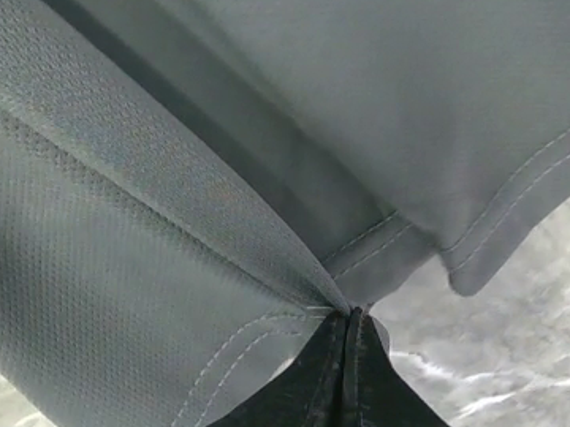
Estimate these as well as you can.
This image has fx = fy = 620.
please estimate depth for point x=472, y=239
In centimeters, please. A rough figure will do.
About 16 cm.

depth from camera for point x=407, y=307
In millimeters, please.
I'd estimate 190 mm.

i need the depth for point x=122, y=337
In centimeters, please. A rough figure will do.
Estimated at 17 cm.

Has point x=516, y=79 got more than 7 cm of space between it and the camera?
yes

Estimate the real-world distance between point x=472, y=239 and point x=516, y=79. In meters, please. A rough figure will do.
roughly 0.04 m

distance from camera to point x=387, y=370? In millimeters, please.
103 mm, roughly.

